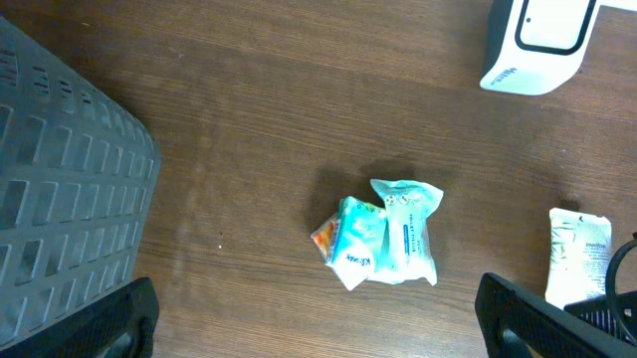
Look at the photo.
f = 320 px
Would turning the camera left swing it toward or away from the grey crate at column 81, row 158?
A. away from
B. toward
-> B. toward
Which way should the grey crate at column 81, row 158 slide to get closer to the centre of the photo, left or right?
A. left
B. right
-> B. right
